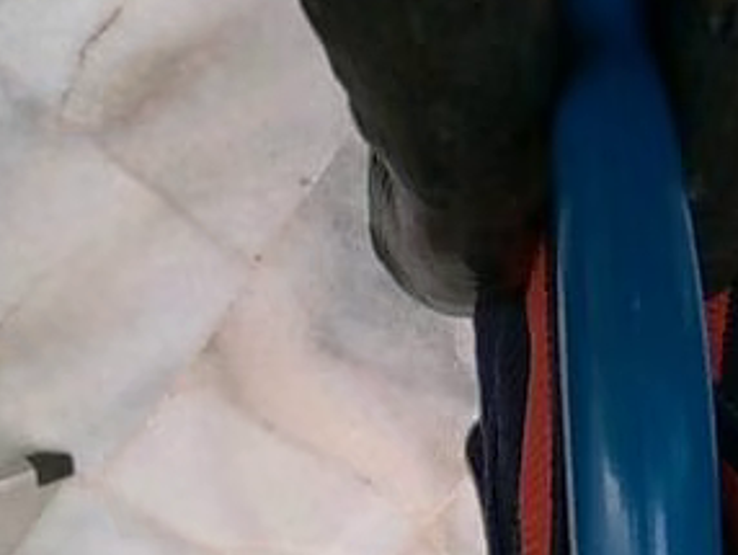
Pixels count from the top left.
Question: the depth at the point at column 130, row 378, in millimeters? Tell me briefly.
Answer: Approximately 929 mm.

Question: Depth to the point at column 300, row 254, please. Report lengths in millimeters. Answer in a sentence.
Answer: I'd estimate 863 mm.

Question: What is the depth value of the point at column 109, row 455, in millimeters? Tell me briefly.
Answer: 955 mm, roughly.

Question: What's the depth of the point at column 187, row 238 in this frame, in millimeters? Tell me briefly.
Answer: 883 mm from the camera.

